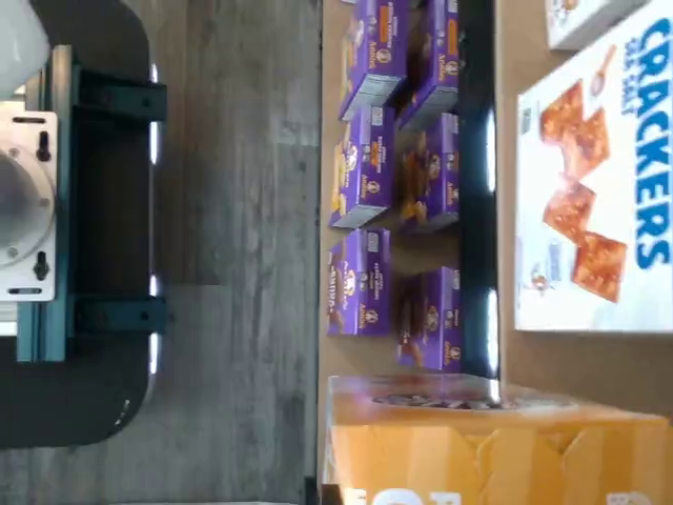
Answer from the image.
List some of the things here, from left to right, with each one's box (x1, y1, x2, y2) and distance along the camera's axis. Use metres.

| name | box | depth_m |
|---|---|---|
| purple snack box | [328, 229, 391, 336] | 0.820 |
| purple snack box | [329, 106, 394, 228] | 0.831 |
| purple snack box | [340, 0, 409, 121] | 0.853 |
| purple snack box | [399, 0, 460, 130] | 0.880 |
| purple snack box | [399, 267, 462, 372] | 0.852 |
| purple snack box | [401, 113, 458, 233] | 0.912 |

